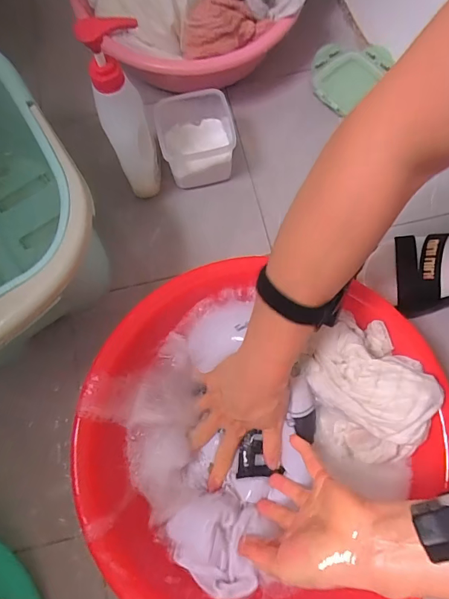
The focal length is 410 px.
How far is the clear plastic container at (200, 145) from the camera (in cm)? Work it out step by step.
Edges: (187, 93), (208, 185)
True span ≈ 13.6 cm
Span in the image = √((208 − 187)² + (185 − 93)²) = 94 px
Depth = focal length × true span / span in the image = 410 × 13.6 / 94 = 59.3 cm
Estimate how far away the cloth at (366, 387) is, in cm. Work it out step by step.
Edges: (374, 320), (373, 463)
True span ≈ 15.1 cm
Span in the image = √((374 − 373)² + (463 − 320)²) = 143 px
Depth = focal length × true span / span in the image = 410 × 15.1 / 143 = 43.3 cm
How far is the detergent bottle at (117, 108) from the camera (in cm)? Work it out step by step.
Edges: (106, 18), (136, 196)
True span ≈ 21.6 cm
Span in the image = √((136 − 106)² + (196 − 18)²) = 181 px
Depth = focal length × true span / span in the image = 410 × 21.6 / 181 = 48.9 cm
